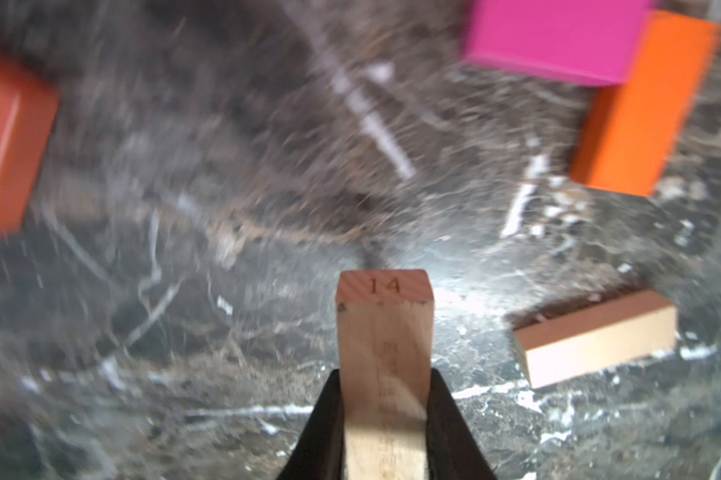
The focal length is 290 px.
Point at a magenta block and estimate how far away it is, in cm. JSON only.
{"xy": [559, 27], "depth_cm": 10.0}
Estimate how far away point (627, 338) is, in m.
0.143
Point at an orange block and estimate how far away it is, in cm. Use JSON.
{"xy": [638, 114], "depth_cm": 11.0}
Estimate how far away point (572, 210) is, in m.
0.137
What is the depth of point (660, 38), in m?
0.103
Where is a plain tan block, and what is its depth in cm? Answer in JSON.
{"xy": [567, 347], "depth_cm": 14.3}
